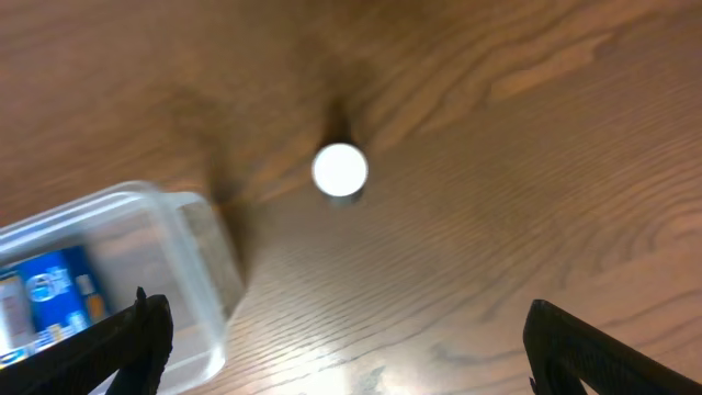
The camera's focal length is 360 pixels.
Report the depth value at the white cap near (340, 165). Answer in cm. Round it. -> Somewhere near 20 cm.
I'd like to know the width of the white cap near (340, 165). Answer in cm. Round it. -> About 3 cm, judging by the image.
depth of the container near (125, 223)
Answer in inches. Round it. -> Roughly 12 in from the viewpoint.
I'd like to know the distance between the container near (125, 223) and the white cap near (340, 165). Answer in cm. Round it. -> Around 22 cm.
